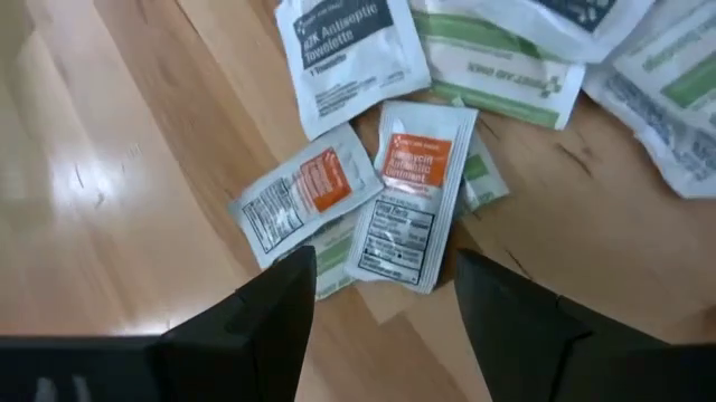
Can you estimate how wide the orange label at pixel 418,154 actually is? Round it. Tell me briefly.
The estimated width of the orange label at pixel 418,154 is 2 cm.
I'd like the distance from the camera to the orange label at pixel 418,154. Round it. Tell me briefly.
The orange label at pixel 418,154 lies at roughly 12 cm from the camera.
